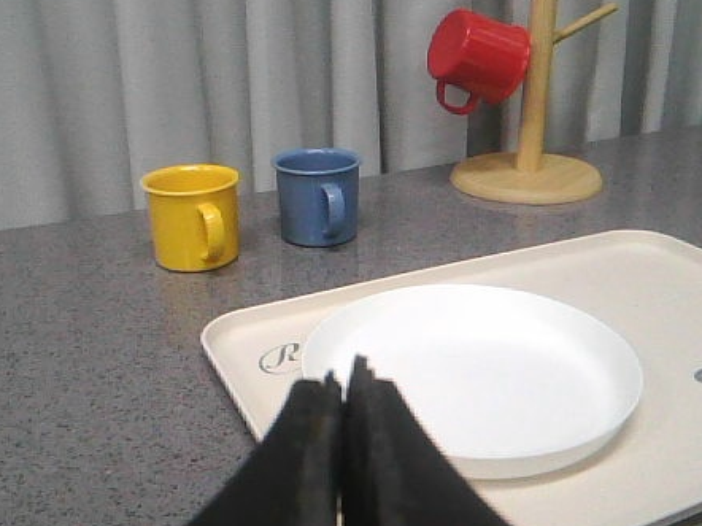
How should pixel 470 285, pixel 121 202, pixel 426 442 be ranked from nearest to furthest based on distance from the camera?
pixel 426 442, pixel 470 285, pixel 121 202

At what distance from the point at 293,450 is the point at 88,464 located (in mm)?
330

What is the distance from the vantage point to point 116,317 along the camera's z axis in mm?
546

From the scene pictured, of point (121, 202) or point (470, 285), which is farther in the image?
point (121, 202)

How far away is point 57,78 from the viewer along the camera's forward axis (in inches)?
27.93

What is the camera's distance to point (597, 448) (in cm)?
37.8

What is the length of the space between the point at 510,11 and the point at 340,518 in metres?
0.831

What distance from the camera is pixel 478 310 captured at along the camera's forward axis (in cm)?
51.4

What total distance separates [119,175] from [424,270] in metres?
0.347

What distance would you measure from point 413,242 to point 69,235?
1.020 feet

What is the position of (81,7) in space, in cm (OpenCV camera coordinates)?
(-24.0, -22.8, 69.7)

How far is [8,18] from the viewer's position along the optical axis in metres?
0.666

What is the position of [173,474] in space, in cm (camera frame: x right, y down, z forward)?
(-8.7, 10.3, 38.2)

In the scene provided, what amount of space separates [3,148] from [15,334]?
0.801ft

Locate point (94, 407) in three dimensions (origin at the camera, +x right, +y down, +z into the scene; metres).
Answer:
(-0.144, 0.081, 0.439)

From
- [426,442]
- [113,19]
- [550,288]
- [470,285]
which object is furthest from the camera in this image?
[113,19]

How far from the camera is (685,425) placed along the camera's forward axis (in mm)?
408

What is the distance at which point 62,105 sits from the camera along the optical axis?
719mm

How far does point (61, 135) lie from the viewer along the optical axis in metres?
0.723

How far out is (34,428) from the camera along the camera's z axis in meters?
0.423

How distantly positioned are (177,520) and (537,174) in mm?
570

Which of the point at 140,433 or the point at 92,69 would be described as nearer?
the point at 140,433

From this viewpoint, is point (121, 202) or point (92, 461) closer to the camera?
point (92, 461)
